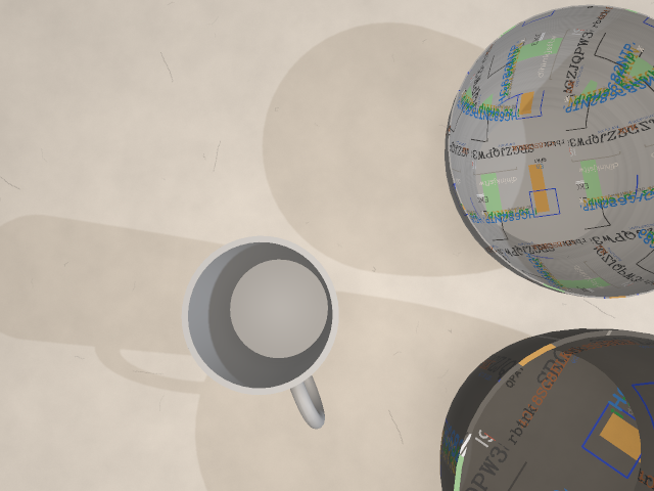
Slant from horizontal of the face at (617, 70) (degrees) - 60°
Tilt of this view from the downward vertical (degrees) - 6°
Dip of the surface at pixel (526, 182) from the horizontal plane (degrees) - 0°
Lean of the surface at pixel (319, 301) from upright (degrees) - 90°
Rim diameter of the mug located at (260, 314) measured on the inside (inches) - 3.5 in
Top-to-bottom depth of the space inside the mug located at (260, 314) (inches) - 4.5 in
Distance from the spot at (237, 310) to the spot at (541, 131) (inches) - 12.2 in
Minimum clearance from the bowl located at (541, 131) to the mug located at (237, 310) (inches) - 4.2 in
